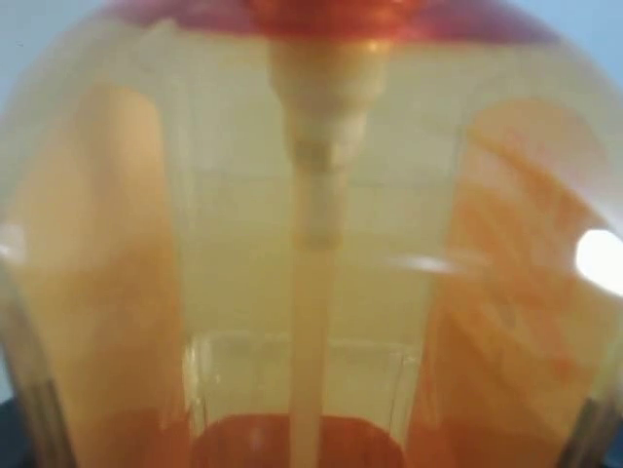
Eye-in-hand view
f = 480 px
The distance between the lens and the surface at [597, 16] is 392 millimeters.
